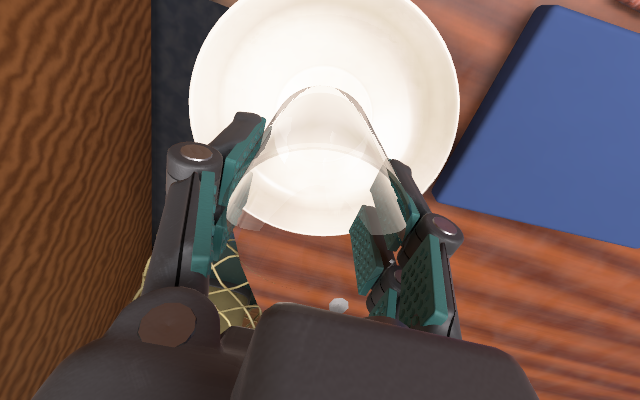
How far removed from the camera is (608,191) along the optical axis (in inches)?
11.28

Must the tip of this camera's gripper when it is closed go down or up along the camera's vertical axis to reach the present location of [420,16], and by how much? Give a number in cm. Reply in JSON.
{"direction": "up", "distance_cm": 11.5}

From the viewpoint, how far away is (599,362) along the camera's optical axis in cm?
52.3

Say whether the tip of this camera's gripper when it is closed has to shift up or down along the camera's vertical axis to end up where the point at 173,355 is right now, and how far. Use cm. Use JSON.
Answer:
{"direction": "down", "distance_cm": 2.4}

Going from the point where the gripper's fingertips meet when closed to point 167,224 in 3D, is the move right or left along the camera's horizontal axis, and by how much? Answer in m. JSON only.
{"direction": "left", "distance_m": 0.033}

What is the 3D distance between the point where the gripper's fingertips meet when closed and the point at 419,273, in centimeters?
6.4

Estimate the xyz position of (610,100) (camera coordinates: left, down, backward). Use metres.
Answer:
(-0.242, -0.083, -0.236)

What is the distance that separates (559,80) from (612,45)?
0.037 metres

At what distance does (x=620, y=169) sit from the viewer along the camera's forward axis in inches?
10.72

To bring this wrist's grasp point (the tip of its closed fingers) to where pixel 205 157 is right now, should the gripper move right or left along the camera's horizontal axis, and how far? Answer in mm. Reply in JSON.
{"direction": "left", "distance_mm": 30}

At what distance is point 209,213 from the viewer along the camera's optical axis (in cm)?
7.0

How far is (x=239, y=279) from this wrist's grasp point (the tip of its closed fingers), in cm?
114.7

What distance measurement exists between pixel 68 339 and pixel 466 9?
1.232 m

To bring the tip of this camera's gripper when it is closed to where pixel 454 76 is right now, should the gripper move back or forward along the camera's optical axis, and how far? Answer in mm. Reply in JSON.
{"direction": "forward", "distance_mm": 62}

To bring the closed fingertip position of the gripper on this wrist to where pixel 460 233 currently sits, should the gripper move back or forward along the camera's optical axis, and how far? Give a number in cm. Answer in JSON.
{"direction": "back", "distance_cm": 3.5}

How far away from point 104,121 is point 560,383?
3.959 feet

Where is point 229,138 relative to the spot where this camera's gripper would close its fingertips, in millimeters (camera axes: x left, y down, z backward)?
(28, -21, 34)

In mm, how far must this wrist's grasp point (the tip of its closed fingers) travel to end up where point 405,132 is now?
163

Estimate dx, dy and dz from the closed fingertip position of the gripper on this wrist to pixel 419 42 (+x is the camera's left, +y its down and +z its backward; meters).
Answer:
(-0.075, -0.110, -0.065)

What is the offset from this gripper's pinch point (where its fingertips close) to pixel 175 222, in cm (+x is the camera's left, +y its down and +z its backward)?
(3.1, 0.7, 6.8)
